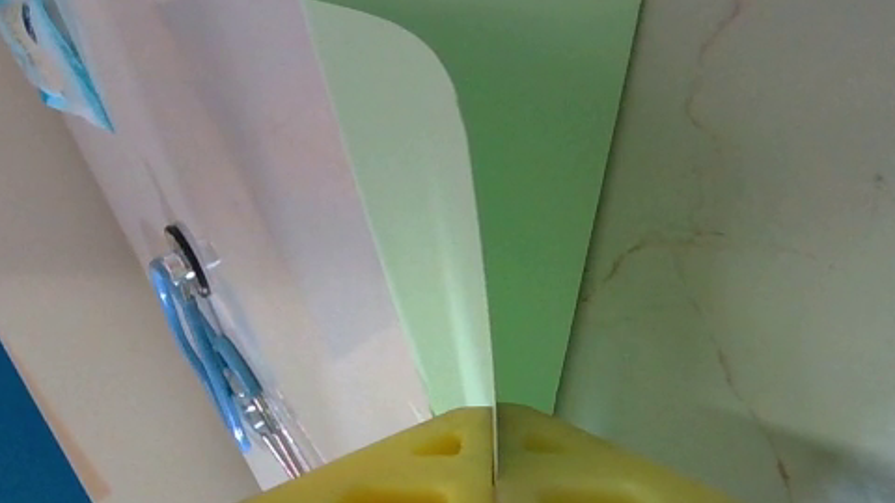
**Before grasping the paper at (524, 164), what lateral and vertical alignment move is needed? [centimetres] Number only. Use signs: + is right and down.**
[0.4, -3.2]

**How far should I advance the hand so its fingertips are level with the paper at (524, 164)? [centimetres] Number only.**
1.6

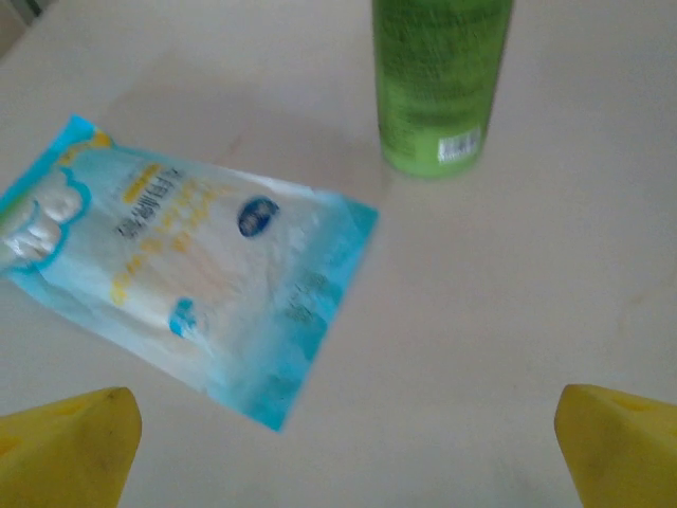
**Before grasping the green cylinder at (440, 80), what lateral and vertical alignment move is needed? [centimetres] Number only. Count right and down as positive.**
[3.4, -6.3]

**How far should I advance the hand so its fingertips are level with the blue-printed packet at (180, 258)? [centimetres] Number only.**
8.0

